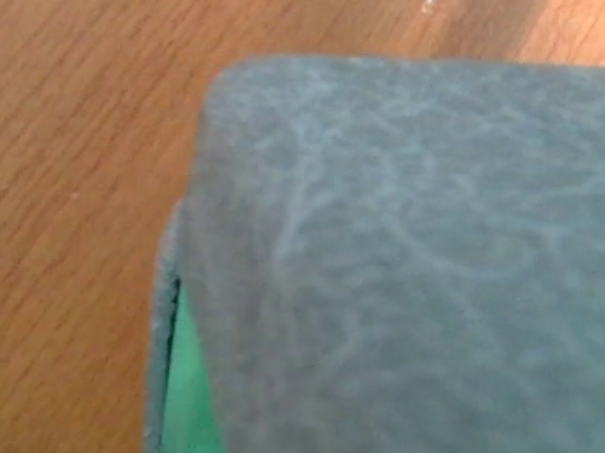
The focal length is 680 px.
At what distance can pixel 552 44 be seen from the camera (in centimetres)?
16.3

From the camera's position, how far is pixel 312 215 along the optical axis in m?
0.07

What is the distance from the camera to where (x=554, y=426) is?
1.91 inches

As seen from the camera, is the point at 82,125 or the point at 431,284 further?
the point at 82,125

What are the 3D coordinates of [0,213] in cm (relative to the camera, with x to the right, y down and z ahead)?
(-4.8, -0.2, 10.3)

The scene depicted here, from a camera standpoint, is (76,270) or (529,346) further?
(76,270)

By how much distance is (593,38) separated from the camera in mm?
169

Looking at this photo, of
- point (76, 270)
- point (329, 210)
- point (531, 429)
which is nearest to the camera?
point (531, 429)

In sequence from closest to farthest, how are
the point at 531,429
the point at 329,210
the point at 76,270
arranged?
the point at 531,429 < the point at 329,210 < the point at 76,270

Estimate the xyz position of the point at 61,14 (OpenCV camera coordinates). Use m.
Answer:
(-0.041, -0.037, 0.112)

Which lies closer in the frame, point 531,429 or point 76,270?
point 531,429

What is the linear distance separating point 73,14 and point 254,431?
0.283 feet

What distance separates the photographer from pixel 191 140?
0.392 feet

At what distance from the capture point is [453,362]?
5.3 cm

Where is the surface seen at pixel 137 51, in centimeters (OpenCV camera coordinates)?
(-2.9, -3.1, 11.8)

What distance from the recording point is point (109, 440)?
10.5 cm

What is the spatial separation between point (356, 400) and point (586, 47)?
14.2 centimetres

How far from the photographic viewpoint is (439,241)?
0.06 meters

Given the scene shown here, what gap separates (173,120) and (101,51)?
0.02 metres

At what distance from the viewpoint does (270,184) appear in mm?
77

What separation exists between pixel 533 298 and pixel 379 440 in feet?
0.06

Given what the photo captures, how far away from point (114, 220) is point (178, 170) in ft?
0.05
